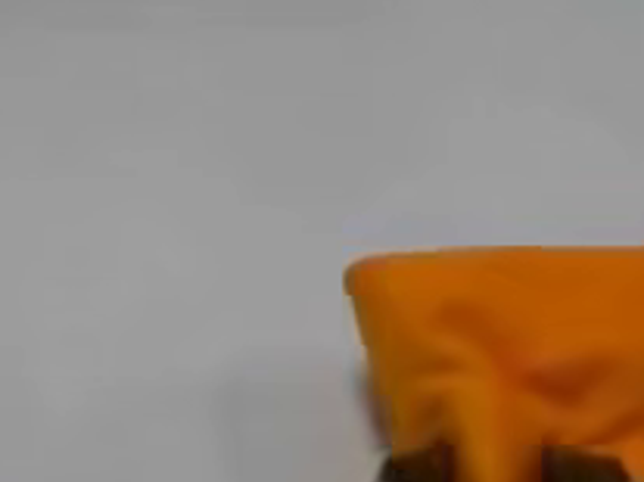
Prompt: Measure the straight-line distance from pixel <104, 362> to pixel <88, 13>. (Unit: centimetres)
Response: It's about 22.6cm.

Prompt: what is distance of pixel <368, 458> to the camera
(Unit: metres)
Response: 0.266m or so.

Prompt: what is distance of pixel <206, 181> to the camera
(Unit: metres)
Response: Approximately 0.356m.

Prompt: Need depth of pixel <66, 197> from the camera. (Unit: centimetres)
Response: I'd estimate 34.9cm.

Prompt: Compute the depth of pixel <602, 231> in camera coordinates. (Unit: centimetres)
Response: 33.0cm or so.

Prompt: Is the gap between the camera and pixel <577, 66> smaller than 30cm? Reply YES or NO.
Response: NO

